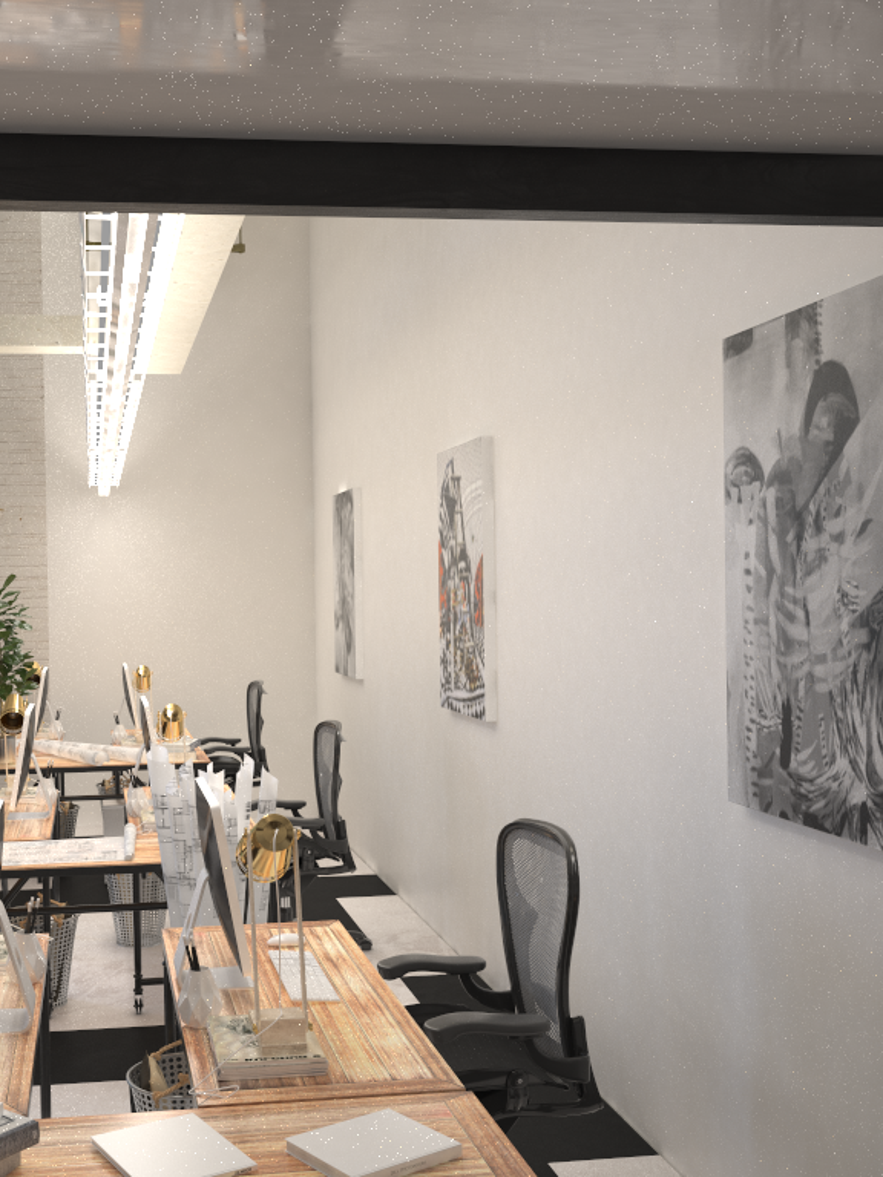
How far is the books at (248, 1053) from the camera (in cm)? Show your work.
Edges: (213, 1050), (318, 1041)
Physical size ≈ 22.5 cm
Apparent size = sqrt((318 - 213)^2 + (1050 - 1041)^2) = 105 px
Focal length ≈ 1360 px
Distance = focal length * physical size / apparent size = 1360 * 22.5 / 105 = 291.4 cm
